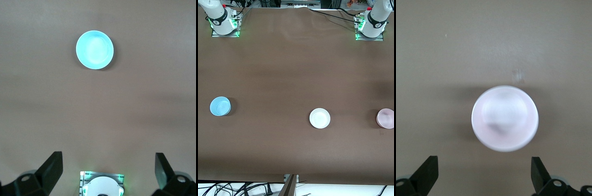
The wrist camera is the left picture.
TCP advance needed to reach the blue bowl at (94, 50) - 40.1 cm
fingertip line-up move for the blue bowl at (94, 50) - left 7.4 cm / up 18.0 cm
